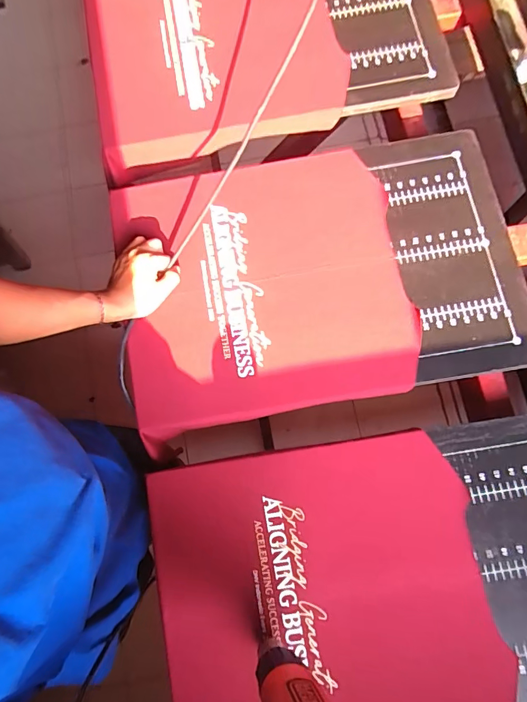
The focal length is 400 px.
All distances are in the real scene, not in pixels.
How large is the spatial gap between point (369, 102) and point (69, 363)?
1.195 meters

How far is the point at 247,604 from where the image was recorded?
1.614 ft

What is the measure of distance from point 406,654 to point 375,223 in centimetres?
62.0

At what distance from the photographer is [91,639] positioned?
0.404 metres

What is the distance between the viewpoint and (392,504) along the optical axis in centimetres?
54.9

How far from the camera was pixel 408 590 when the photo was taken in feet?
1.672

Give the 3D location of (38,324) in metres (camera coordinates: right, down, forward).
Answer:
(-0.282, -0.030, 0.481)

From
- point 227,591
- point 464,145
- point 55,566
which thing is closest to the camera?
point 55,566

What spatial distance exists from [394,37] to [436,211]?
1.317 ft

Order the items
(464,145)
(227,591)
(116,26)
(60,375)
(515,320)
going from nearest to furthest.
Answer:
(227,591) → (515,320) → (464,145) → (116,26) → (60,375)

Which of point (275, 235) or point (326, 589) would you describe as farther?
point (275, 235)

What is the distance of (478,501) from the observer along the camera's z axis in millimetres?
566

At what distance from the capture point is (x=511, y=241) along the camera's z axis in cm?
73.7

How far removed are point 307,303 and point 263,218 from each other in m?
0.164

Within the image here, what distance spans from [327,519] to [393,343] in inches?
10.81

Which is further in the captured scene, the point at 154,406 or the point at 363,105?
the point at 363,105

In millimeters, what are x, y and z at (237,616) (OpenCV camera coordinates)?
(-36, 358, 489)

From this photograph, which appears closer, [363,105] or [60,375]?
[363,105]

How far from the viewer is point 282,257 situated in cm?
67.4

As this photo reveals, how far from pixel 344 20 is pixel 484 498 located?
2.854 feet

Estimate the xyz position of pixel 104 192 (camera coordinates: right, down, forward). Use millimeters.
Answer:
(-796, -748, 2043)

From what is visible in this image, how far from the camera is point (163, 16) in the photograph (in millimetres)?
880

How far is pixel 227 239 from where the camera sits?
67.7 cm
